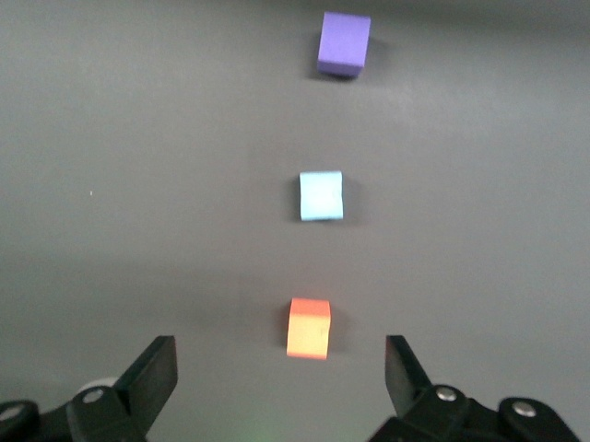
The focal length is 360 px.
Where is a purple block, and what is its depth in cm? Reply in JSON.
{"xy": [343, 43], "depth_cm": 46.1}
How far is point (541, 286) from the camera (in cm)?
55.8
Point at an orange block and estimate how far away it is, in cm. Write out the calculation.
Pixel: (308, 328)
Edge pixels: (306, 357), (311, 299)
Size in the image = √((311 − 306)² + (357 − 299)²) = 58 px
Actual size ≈ 8.7 cm
Distance = focal length × actual size ÷ size in the image = 360 × 8.7 ÷ 58 = 54.0 cm
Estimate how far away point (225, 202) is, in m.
0.56
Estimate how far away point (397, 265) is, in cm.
56.2
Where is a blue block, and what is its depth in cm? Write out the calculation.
Pixel: (321, 194)
Edge pixels: (321, 171), (321, 220)
Size in the image = 220 − 171 = 49 px
Actual size ≈ 6.9 cm
Distance = focal length × actual size ÷ size in the image = 360 × 6.9 ÷ 49 = 50.7 cm
